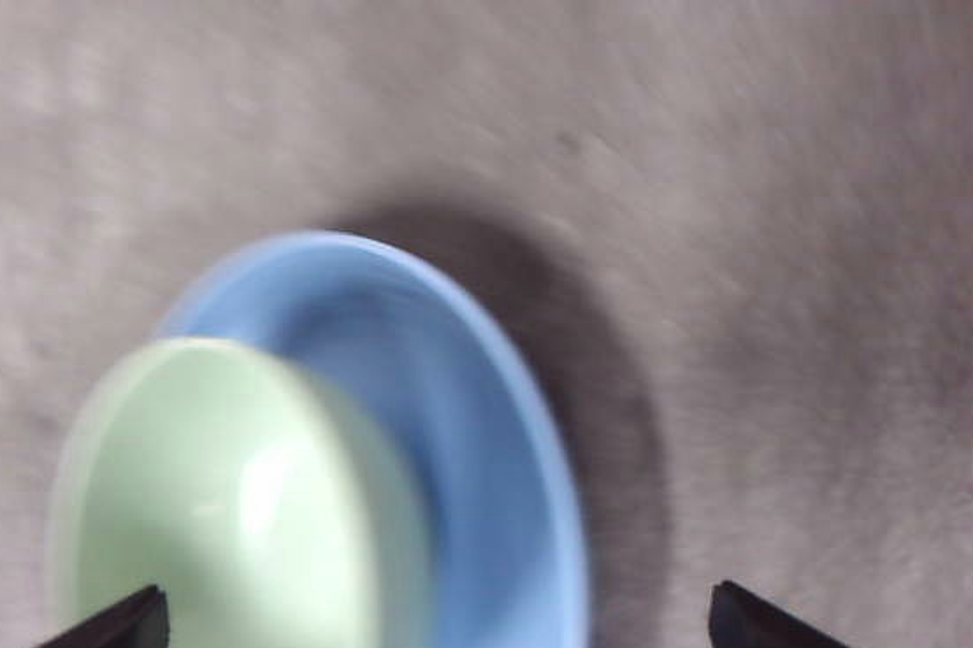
in the photo, does the blue plate near [343, 306] have to go down or up to get to the green bowl near [222, 478]? down
Looking at this shot, is the blue plate near [343, 306] on the left side of the fingertips? Reply YES or NO. YES
Relative to the gripper, is the green bowl near [222, 478] positioned on the left or the right in this image? left
would the gripper's fingertips end up short of the green bowl near [222, 478] after going 7 centimetres forward? Reply YES or NO. YES
